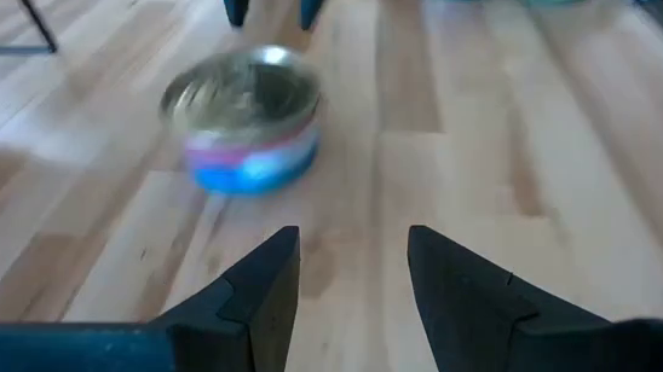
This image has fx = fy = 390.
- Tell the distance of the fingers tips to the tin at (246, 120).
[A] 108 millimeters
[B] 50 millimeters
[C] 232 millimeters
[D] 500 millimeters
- [A]
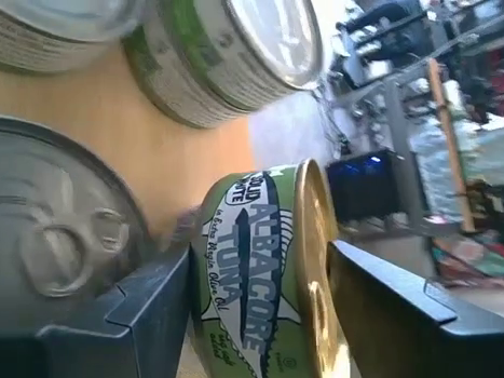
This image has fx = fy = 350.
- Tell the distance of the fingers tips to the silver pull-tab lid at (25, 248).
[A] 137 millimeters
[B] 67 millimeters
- [B]
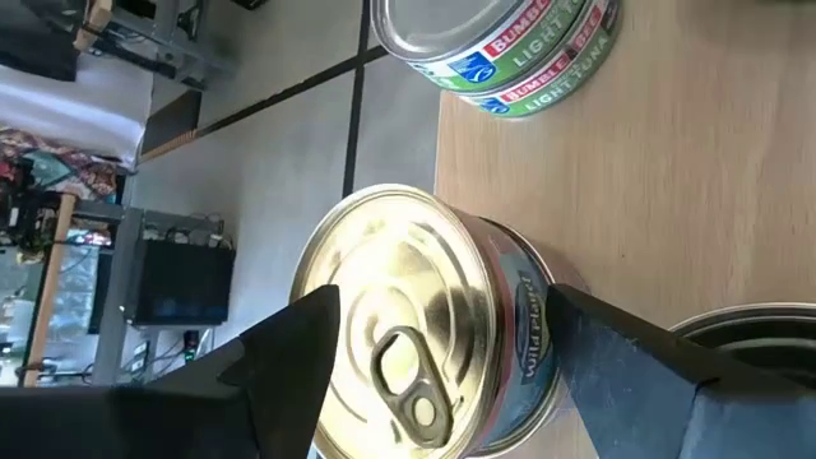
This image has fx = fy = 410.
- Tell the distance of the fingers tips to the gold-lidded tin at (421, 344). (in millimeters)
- 13 millimeters
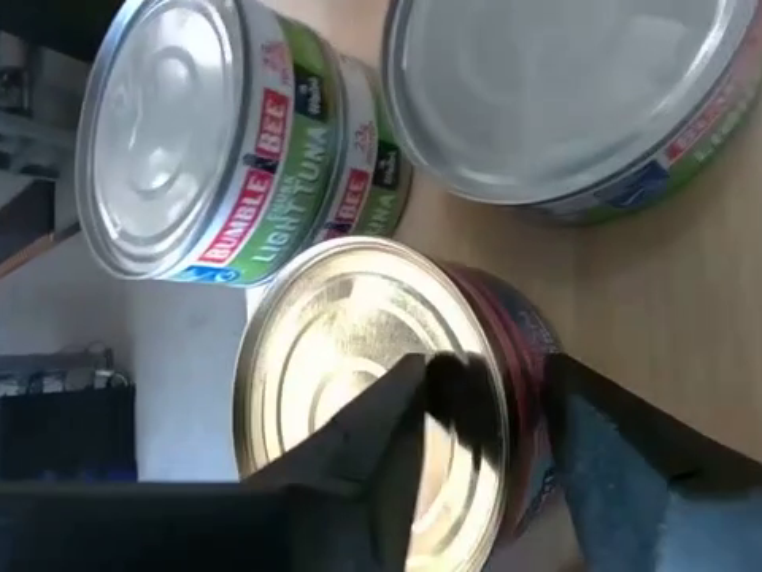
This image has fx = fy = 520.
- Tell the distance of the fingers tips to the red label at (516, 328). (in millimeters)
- 12 millimeters
